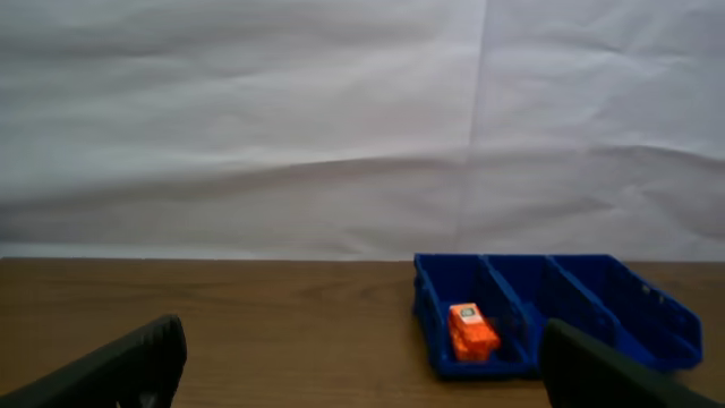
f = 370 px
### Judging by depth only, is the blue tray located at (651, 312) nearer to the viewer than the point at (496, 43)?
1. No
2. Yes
2

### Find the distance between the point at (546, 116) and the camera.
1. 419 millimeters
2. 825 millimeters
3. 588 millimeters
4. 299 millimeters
3

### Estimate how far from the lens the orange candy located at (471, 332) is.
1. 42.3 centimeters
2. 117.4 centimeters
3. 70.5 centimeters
1

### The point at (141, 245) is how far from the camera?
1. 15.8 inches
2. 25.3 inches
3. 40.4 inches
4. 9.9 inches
2

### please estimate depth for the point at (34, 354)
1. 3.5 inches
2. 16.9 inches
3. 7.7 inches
2

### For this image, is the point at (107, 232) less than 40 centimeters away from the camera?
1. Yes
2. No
2

